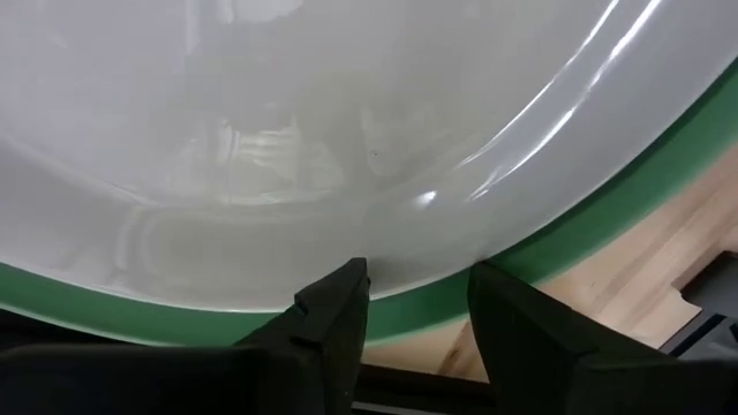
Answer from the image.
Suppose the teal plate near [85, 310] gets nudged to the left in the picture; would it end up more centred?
No

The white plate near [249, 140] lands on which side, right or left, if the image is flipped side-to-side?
Right

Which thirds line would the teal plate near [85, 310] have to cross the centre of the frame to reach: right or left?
Right

